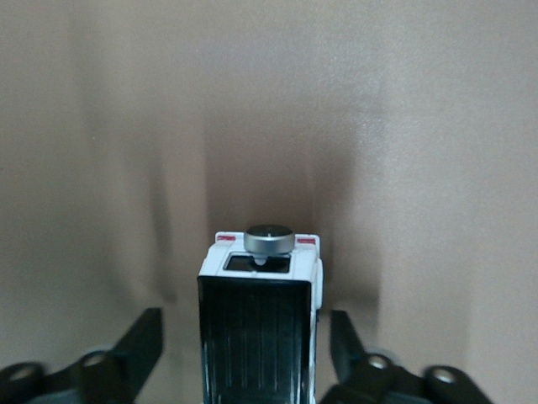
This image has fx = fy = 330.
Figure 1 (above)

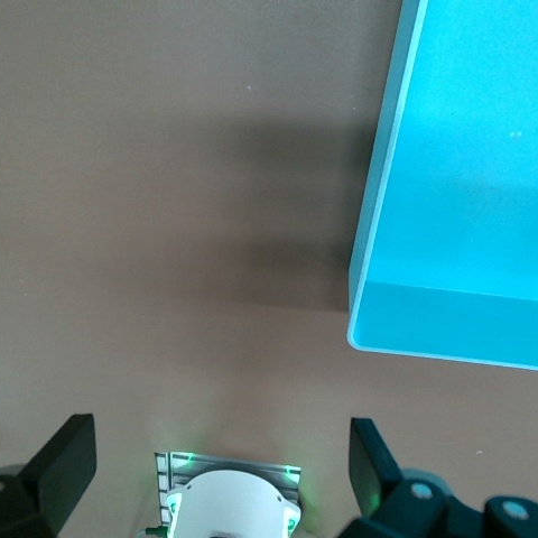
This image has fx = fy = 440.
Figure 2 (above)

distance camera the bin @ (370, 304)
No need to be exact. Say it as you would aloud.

three hundred ninety-two millimetres

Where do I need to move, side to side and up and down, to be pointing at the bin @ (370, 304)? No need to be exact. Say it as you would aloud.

right: one hundred seventeen millimetres, up: three millimetres

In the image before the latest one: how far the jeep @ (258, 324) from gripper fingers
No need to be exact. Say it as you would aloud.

forty-three millimetres

